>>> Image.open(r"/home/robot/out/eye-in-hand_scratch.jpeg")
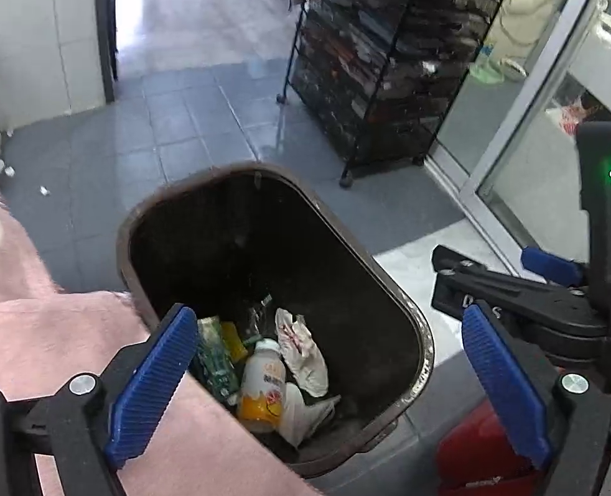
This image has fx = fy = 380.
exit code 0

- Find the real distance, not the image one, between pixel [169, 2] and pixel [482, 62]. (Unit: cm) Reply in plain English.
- The distance is about 211.5cm.
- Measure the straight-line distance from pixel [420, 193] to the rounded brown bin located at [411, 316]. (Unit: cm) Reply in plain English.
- Roughly 95.6cm.
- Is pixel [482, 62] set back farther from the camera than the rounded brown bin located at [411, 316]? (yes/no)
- Yes.
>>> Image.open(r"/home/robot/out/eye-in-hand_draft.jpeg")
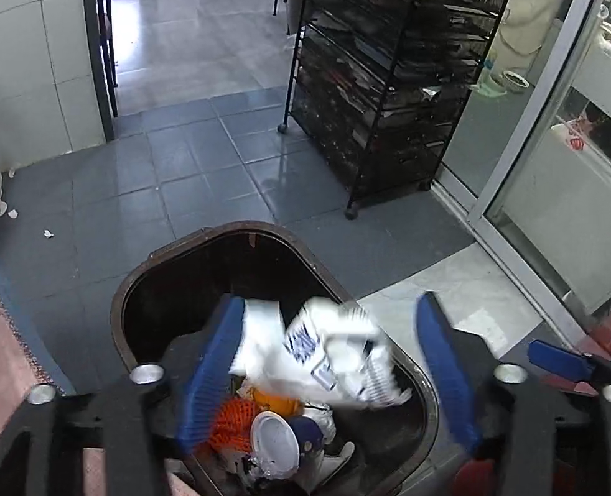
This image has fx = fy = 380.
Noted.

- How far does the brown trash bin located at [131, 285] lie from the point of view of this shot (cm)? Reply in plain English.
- The camera is 34.7cm from the brown trash bin located at [131, 285].
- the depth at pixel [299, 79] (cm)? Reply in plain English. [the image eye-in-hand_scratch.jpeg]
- 128.2cm, roughly.
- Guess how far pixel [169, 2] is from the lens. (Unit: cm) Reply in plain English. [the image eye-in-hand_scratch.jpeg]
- Looks like 213.4cm.
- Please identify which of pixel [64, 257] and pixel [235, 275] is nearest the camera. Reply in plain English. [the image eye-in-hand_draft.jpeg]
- I'd say pixel [235, 275].
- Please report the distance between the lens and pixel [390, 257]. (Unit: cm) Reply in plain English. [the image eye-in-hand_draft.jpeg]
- That's 109.3cm.
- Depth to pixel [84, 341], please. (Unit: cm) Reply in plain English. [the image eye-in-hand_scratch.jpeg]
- About 13.0cm.
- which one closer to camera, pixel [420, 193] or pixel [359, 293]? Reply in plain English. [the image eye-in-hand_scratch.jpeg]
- It's pixel [359, 293].
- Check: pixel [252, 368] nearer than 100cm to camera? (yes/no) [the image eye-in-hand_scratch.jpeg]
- Yes.
